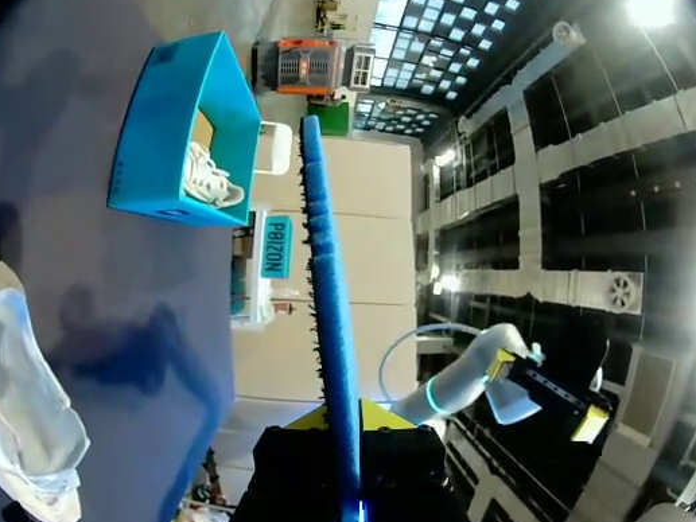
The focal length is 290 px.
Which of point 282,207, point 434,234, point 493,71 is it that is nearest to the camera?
point 282,207

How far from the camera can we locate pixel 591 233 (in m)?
3.295

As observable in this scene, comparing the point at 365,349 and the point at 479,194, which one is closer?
the point at 365,349

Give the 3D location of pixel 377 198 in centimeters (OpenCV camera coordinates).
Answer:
(26.8, -57.6, 256.0)

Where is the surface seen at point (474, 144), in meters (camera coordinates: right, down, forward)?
(3.177, -3.043, 6.332)

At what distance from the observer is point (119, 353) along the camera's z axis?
0.333m

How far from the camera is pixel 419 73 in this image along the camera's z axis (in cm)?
604.6

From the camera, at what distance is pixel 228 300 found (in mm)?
951

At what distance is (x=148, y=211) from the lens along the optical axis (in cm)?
39.0

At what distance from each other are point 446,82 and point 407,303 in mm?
6744

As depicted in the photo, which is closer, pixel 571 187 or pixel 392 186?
pixel 392 186

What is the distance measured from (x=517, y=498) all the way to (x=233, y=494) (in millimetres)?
5166

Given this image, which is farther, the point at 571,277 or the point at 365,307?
the point at 571,277

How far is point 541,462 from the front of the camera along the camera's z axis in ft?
10.403

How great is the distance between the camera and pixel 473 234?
20.776 feet

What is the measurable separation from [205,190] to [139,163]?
189mm

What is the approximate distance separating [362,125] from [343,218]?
649.1 cm

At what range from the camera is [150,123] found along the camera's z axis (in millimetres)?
310

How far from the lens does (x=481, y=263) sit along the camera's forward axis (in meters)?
5.971

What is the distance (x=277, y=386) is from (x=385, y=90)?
24.802ft

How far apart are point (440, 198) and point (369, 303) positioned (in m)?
6.224

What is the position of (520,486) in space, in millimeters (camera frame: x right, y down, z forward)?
(3319, 4173, 3356)

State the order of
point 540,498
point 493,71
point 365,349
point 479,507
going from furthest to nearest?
point 493,71, point 479,507, point 540,498, point 365,349
